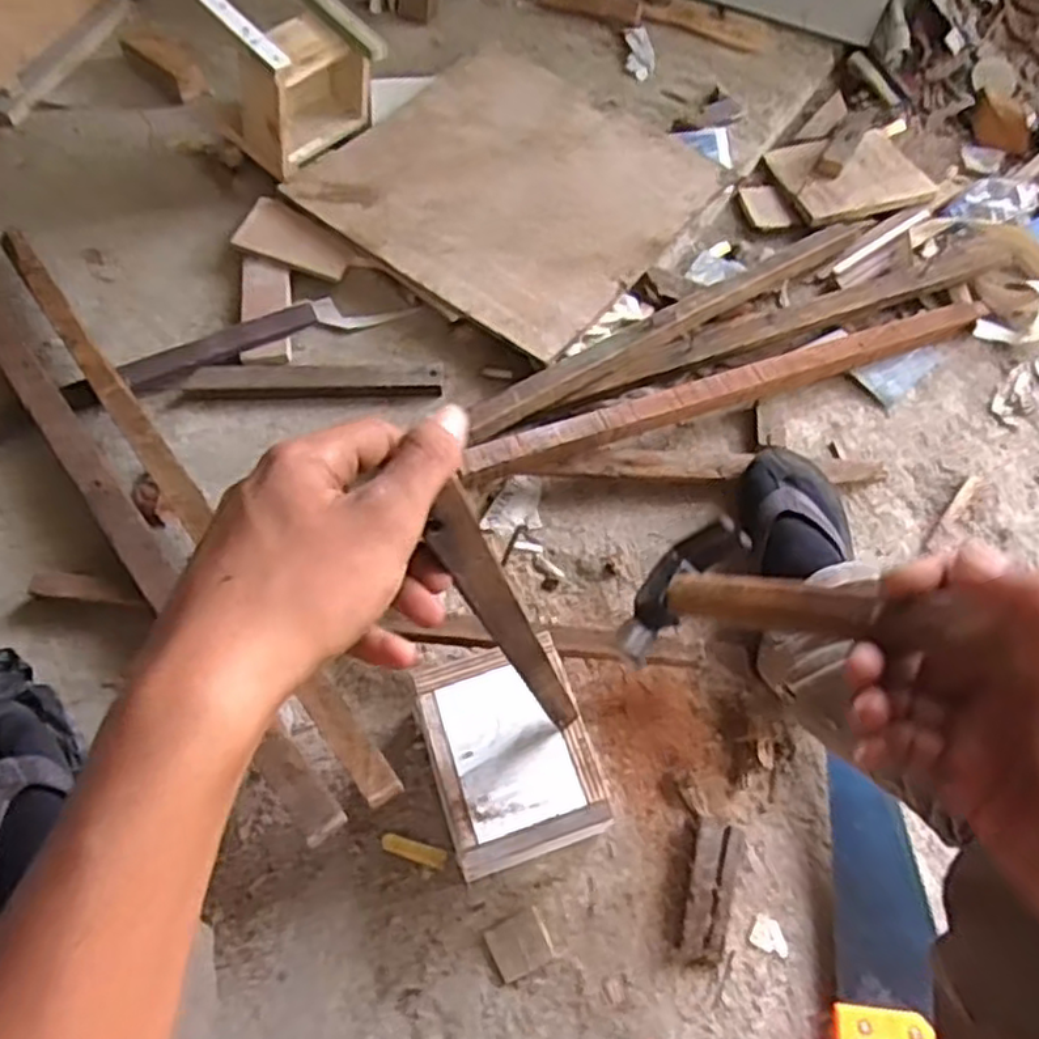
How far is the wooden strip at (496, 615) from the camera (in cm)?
47.5
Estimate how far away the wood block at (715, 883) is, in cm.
71.8
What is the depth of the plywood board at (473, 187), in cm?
100.1
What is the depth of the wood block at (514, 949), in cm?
69.0
